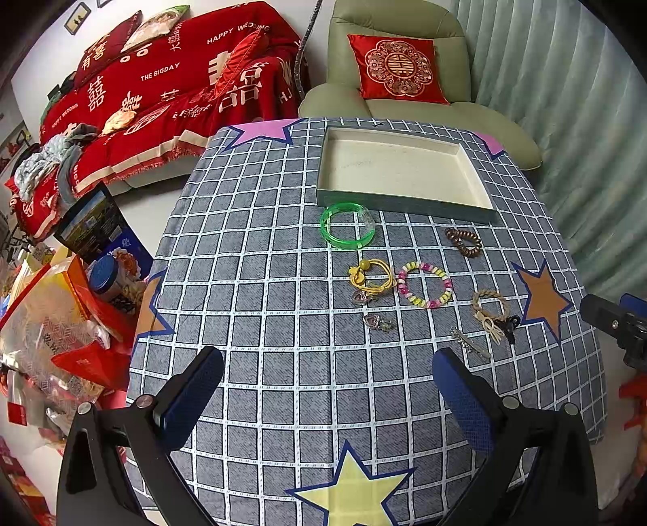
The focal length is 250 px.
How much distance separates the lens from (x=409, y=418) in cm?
22.2

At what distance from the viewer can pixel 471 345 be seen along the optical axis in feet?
0.840

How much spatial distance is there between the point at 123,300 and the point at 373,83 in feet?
3.805

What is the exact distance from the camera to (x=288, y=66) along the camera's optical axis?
754 mm

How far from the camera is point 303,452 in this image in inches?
8.14

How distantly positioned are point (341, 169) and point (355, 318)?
265mm

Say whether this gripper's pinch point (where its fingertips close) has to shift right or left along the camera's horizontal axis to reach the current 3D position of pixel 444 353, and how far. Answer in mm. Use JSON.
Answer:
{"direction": "right", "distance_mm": 54}

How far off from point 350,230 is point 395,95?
900mm

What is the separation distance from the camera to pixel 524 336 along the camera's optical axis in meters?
0.256

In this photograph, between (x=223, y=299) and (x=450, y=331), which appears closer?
(x=450, y=331)

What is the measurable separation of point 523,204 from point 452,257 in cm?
27.6

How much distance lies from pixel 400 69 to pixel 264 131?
766mm

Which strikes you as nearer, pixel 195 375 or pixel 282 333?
pixel 195 375

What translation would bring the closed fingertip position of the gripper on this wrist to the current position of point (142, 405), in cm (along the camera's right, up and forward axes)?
(-6.4, -1.0, -6.9)

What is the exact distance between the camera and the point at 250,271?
310 mm

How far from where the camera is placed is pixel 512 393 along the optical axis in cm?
22.2

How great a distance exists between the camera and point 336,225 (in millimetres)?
345

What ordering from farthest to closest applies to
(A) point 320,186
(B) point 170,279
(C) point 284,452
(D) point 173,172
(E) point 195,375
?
(D) point 173,172 → (A) point 320,186 → (B) point 170,279 → (C) point 284,452 → (E) point 195,375

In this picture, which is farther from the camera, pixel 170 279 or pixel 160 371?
pixel 170 279

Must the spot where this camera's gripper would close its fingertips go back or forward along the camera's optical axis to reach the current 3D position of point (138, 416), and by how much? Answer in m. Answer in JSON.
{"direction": "back", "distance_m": 0.075}

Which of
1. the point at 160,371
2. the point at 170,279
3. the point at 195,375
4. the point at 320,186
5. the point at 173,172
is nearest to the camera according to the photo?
the point at 195,375

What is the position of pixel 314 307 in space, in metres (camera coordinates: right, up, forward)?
(-0.014, -0.035, 0.286)

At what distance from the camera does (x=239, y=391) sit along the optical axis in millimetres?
238

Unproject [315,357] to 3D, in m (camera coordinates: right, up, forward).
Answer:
(-0.012, -0.086, 0.258)

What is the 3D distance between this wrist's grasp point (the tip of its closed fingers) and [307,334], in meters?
0.145

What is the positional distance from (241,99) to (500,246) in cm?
94.6

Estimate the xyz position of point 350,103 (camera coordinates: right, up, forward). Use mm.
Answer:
(84, 600, 714)
